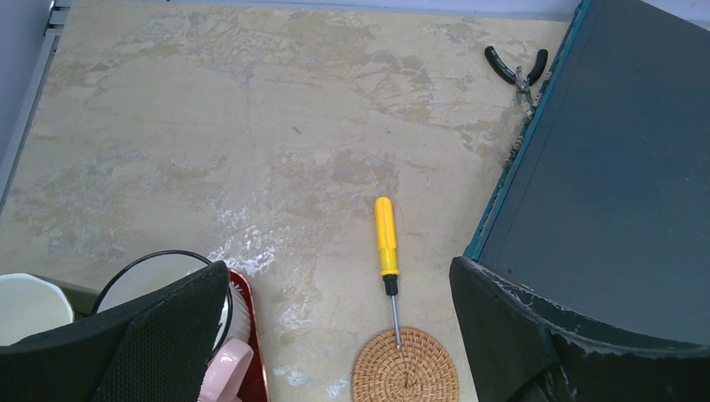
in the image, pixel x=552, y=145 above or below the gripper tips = above
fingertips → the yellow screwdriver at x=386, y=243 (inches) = 8.2
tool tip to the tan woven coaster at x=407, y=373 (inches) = 8.8
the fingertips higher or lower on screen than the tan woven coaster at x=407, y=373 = higher
